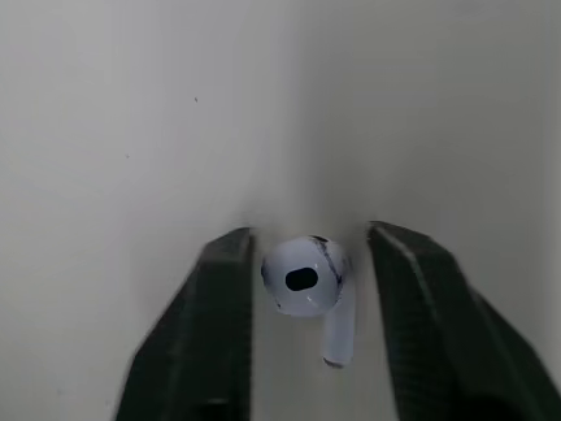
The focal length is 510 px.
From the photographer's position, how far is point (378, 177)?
0.325 feet

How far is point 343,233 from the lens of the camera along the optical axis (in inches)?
4.08

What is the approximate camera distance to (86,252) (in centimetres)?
10.5

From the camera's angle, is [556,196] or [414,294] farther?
[556,196]

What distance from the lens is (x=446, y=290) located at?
71mm

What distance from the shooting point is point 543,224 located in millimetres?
102

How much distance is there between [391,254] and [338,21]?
1.62 inches

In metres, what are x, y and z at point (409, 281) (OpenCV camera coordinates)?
(0.019, 0.011, 0.076)

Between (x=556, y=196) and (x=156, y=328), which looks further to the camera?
(x=556, y=196)

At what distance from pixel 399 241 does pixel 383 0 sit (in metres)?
0.041

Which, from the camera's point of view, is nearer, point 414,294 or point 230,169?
point 414,294

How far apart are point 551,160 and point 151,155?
77 mm

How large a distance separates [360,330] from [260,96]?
53 mm

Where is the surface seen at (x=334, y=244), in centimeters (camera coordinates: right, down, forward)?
(1.0, 0.7, 10.0)

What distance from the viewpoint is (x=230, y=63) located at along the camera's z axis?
0.090 meters

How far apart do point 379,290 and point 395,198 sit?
0.022m

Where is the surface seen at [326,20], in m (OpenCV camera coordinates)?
(0.008, -0.033, 0.087)

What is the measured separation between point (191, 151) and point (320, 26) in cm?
3.3

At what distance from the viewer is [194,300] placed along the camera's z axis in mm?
73

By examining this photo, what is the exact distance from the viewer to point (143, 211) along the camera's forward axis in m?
0.102

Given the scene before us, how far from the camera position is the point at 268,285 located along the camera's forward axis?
9.8 centimetres
